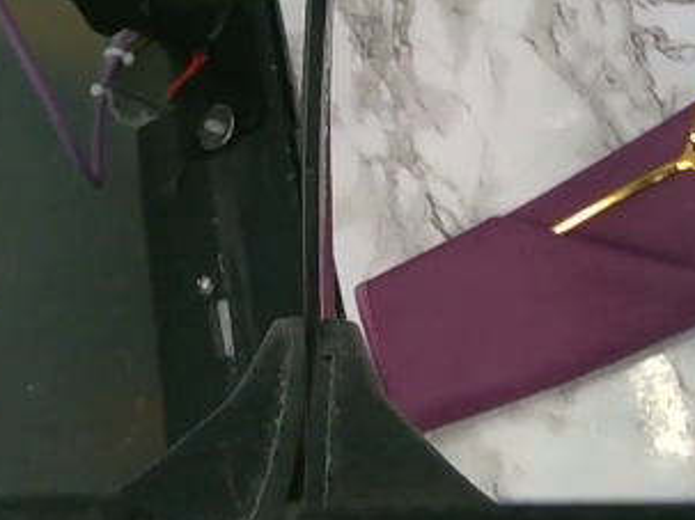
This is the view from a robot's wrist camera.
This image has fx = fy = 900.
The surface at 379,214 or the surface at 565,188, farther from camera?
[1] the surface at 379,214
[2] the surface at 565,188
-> [1]
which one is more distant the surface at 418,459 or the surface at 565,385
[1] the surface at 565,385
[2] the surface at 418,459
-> [1]
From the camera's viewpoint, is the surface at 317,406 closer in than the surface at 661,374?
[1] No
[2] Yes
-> [2]
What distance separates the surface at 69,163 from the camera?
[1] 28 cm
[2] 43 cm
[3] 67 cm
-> [3]
